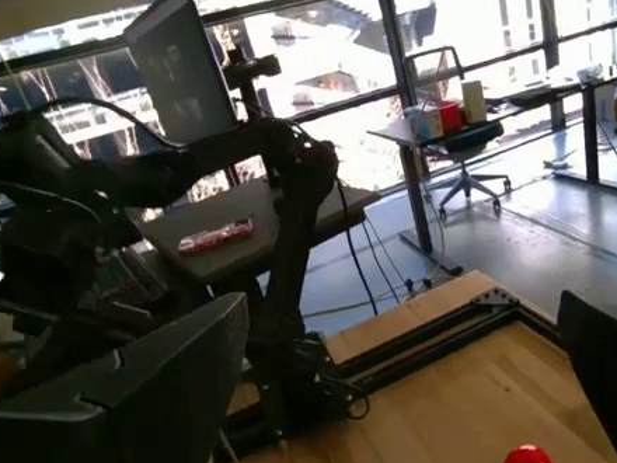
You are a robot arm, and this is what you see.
Query: Estimate the camera's range to the point at column 579, row 387.
Result: about 55.2 cm
Query: What's the straight distance from the point at column 52, row 323 over to the point at column 276, row 286?
Result: about 29.7 cm
Query: How far away from the viewer does the point at column 421, row 201 sit?
Result: about 273.6 cm
Query: What's the camera depth reading for the point at column 276, row 286?
Result: about 63.6 cm
Query: Is the point at column 476, row 223 out past 120 cm from the camera? Return a boolean.
Result: true
